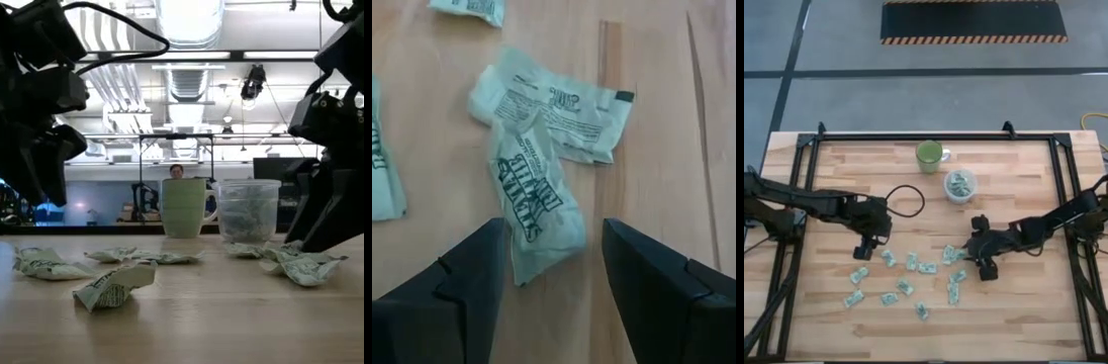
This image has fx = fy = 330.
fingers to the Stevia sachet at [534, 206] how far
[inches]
It measures 0.5 inches.
